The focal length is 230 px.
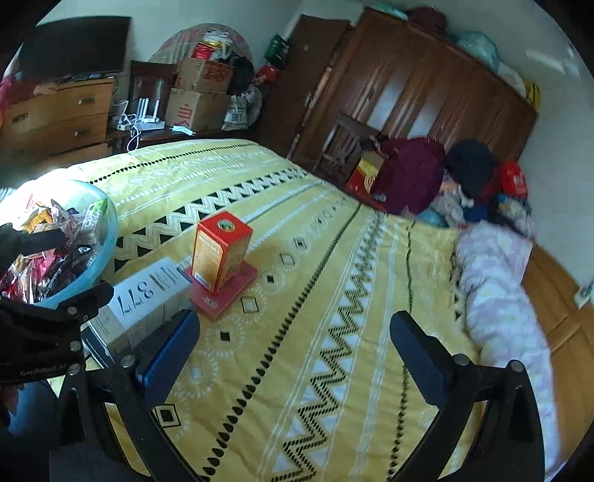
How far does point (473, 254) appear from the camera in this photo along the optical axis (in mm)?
790

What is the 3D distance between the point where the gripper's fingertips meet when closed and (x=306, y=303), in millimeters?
426

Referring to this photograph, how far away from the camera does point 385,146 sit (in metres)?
1.476

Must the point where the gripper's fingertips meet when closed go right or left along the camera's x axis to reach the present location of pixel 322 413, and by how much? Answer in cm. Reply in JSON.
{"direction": "right", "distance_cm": 4.6}

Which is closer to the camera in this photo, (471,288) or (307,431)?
(307,431)

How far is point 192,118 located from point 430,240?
1782 millimetres

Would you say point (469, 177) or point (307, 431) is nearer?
point (307, 431)

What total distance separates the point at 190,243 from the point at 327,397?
46.4 centimetres

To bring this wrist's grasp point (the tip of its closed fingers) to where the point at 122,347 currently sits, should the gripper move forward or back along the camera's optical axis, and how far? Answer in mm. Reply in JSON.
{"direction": "forward", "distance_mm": 68}

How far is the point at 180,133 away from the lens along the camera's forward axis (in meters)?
1.362

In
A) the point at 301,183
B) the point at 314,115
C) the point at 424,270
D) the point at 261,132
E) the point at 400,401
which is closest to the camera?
the point at 400,401

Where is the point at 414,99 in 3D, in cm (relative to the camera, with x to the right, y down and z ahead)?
(100.6, -126.1, 145.7)

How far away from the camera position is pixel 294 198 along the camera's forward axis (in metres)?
0.945

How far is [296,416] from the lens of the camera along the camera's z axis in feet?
1.027

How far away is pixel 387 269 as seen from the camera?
0.808 m

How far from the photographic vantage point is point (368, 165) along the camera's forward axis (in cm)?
156.4

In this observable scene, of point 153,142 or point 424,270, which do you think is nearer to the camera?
point 424,270

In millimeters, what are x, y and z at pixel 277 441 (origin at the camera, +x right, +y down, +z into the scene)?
(-31, 311, 264)

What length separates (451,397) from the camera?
48mm

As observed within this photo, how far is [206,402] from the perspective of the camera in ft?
0.911

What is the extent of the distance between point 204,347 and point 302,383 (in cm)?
19.3

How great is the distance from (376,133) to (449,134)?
0.670 metres

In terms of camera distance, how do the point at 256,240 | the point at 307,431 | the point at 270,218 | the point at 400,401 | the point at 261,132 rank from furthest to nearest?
the point at 261,132
the point at 270,218
the point at 256,240
the point at 400,401
the point at 307,431

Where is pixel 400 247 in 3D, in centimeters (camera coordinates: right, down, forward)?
(49.2, 0.1, 100.7)

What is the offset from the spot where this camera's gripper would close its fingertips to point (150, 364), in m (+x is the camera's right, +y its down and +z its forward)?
(-0.052, 0.004, -0.069)

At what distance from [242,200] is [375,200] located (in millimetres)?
1103

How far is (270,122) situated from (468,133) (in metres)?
2.110
